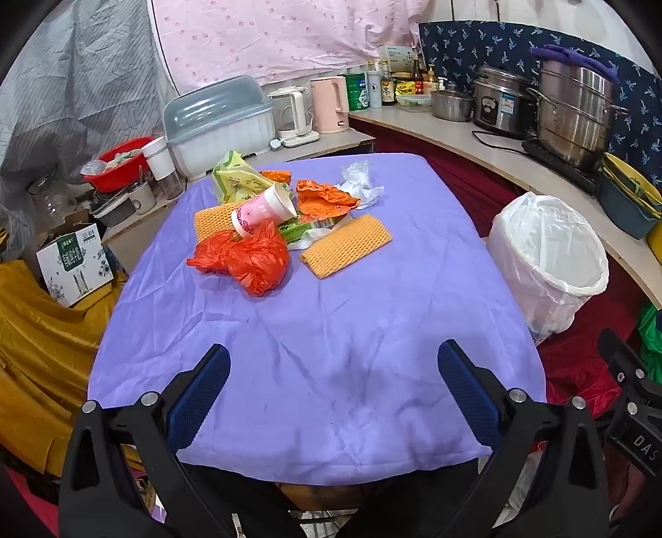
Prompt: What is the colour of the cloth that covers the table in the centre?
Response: The cloth is light purple.

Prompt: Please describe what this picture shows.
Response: The picture shows a cloth-covered table with a heap of crumpled bags, wrappers, textured cloths and a paper cup on it, surrounded by counters holding kitchen items, with two black grippers in the foreground.

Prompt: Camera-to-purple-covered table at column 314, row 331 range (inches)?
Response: 11.7 inches

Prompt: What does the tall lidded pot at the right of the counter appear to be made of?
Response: It appears to be made of shiny metal, probably stainless steel.

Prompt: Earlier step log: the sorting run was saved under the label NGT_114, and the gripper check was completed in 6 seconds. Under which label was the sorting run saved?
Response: The sorting run was saved under the label NGT_114.

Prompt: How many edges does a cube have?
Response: A cube has twelve edges.

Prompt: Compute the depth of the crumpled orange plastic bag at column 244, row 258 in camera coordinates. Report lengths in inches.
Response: 12.3 inches

